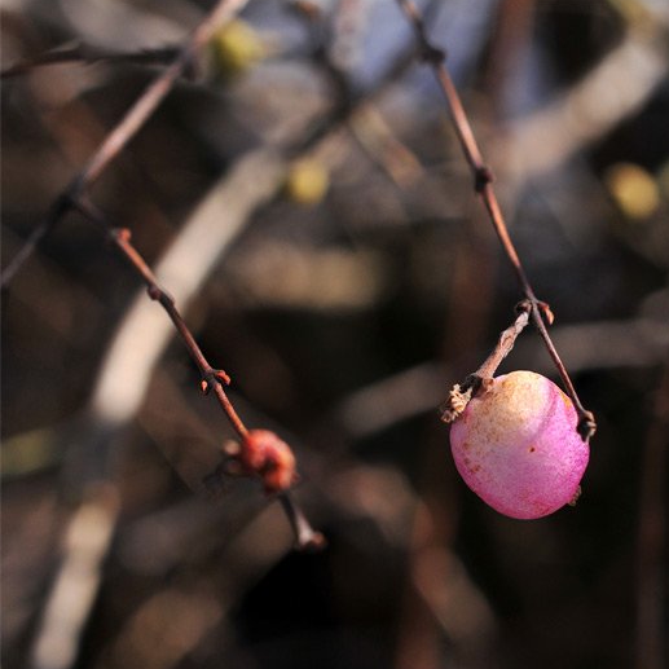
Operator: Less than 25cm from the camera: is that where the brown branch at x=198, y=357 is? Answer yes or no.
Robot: Yes
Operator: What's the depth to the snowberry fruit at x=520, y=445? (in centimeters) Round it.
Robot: 10cm.
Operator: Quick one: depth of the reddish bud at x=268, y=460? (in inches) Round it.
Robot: 4in or so.
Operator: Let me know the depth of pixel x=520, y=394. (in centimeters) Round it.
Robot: 10cm or so.
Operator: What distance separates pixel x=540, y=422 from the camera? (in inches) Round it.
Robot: It's roughly 4in from the lens.
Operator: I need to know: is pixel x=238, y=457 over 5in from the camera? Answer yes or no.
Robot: No
